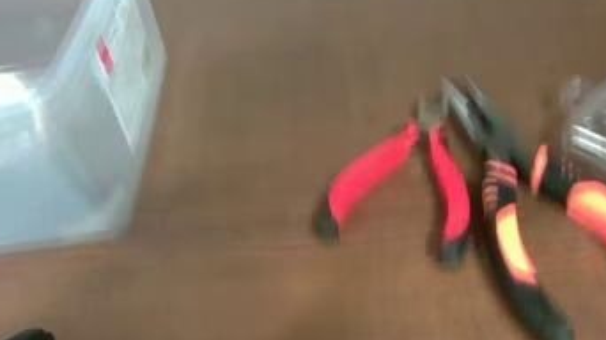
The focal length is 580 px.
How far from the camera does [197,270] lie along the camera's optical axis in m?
0.283

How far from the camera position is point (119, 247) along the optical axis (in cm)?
30.0

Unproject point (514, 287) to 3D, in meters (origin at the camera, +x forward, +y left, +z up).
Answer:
(0.233, -0.087, -0.048)

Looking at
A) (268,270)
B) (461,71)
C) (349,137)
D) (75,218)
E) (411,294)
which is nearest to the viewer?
(411,294)

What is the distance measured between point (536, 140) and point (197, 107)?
204 mm

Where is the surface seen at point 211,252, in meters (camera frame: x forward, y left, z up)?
(0.289, 0.045, -0.040)

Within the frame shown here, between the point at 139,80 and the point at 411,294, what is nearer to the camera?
the point at 411,294

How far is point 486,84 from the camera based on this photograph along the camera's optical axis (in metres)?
0.339

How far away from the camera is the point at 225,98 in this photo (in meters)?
0.370

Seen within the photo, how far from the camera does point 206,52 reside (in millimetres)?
408

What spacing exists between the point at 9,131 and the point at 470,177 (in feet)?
0.714

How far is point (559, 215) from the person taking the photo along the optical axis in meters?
0.269

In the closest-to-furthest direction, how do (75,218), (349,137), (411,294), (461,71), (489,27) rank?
(411,294) → (75,218) → (349,137) → (461,71) → (489,27)

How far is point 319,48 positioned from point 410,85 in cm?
7.5

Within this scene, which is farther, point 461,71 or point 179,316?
point 461,71

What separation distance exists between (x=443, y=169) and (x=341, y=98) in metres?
0.093

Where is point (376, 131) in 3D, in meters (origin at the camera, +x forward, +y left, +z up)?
(0.326, -0.042, 0.022)

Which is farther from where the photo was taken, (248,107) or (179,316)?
(248,107)

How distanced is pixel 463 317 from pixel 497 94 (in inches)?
5.74

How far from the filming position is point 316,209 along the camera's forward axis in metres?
0.296

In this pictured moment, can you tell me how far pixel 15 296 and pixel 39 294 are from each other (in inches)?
0.51

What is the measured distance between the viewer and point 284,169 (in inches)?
12.54

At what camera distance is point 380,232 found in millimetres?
279
